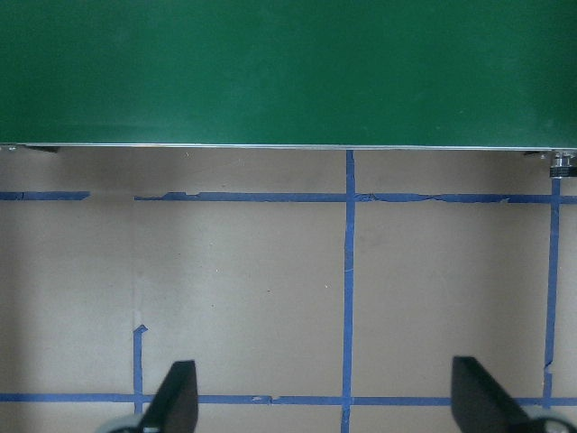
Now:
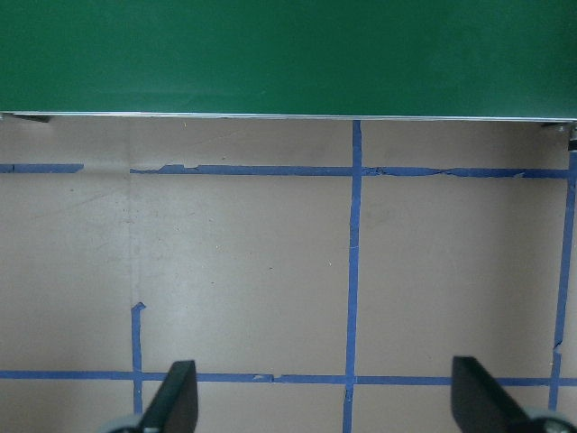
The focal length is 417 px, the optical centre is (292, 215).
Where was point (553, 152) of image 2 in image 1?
[536, 179]
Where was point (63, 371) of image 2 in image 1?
[65, 393]
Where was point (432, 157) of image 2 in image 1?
[421, 184]
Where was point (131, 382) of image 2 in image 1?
[131, 404]
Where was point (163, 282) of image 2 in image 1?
[165, 305]
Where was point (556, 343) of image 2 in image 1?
[547, 362]
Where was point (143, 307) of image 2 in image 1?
[145, 329]
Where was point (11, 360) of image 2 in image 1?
[14, 383]
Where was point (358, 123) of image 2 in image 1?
[351, 152]
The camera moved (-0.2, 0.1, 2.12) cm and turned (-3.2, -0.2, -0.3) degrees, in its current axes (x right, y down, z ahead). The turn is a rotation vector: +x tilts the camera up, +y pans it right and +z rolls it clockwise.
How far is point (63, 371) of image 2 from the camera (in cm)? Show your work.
In image 1: (65, 393)
Lens distortion: small
Without the rotation = (65, 393) rotated by (3.2, 0.2, 0.3) degrees = (71, 365)
Shift in x = 71 - 63 = 8 px, too small to triangulate
Estimated depth: about 48.4 cm
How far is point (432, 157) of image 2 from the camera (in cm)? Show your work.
In image 1: (421, 184)
Lens distortion: small
Without the rotation = (421, 184) rotated by (3.2, 0.2, 0.3) degrees = (424, 161)
Shift in x = 424 - 432 = -8 px, too small to triangulate
Estimated depth: about 45.7 cm
